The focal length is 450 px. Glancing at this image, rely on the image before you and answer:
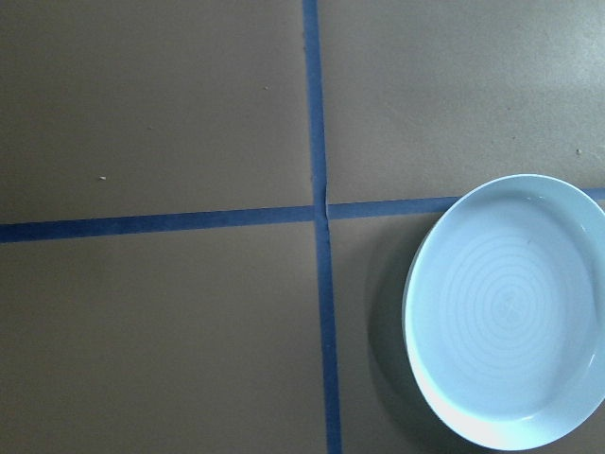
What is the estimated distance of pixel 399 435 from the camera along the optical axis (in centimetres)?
30.0

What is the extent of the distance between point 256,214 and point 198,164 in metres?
0.046

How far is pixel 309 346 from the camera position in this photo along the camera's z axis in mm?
285

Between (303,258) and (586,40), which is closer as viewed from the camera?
(303,258)

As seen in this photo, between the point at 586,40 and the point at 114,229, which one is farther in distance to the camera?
the point at 586,40

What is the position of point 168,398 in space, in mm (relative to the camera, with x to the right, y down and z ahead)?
(-78, 96, 262)

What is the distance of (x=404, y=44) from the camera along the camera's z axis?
30.5 cm

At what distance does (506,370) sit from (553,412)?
46 millimetres

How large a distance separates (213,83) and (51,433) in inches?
8.69

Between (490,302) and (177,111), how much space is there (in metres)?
0.246

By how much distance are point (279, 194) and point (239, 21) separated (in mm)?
110

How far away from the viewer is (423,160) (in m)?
0.308

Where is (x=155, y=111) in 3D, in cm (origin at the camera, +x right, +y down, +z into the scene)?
(-8.6, -7.3, 26.3)

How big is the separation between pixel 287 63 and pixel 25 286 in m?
0.202

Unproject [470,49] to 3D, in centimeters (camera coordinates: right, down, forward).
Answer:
(12.1, -13.3, 31.9)

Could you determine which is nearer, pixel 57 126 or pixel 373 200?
pixel 57 126

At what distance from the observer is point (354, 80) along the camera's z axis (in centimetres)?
29.5

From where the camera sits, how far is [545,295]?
1.073ft

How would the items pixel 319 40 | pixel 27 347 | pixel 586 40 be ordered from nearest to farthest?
1. pixel 27 347
2. pixel 319 40
3. pixel 586 40

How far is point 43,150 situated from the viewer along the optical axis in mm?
247

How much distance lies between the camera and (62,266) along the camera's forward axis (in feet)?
0.815

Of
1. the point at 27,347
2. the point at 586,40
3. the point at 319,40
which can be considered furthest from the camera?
the point at 586,40

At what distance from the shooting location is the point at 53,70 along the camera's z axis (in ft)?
0.816
